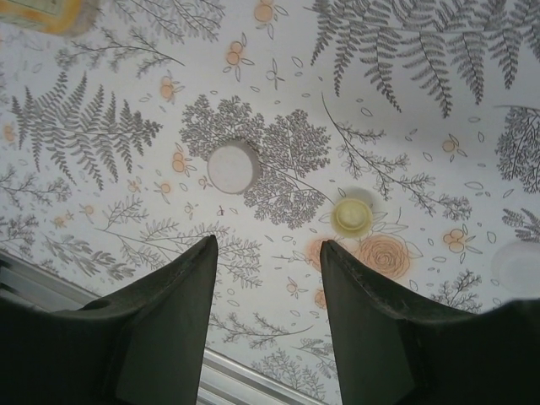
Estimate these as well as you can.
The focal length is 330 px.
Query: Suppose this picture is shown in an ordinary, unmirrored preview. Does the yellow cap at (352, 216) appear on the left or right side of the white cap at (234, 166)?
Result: right
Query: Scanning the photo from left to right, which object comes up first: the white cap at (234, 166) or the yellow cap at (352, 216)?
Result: the white cap
